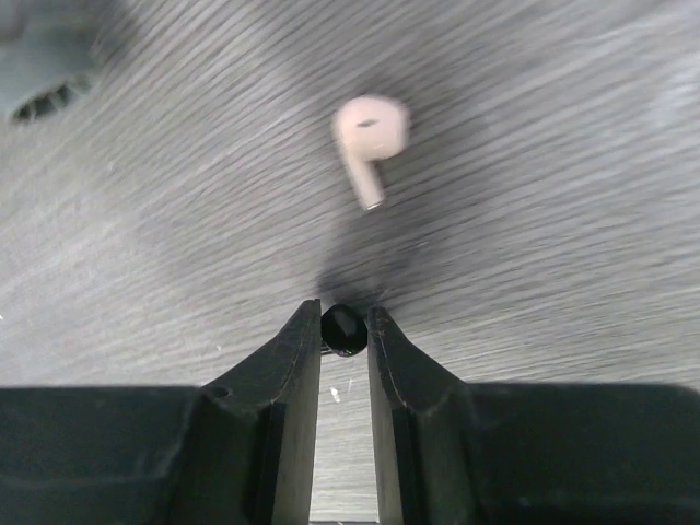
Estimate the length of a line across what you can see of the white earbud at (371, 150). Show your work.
Real span ≈ 3.1 cm
Endpoints: (371, 96), (371, 208)
Span in pixels = 208 − 96 = 112 px
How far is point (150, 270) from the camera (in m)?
0.170
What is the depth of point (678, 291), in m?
0.116
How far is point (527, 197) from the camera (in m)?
0.113
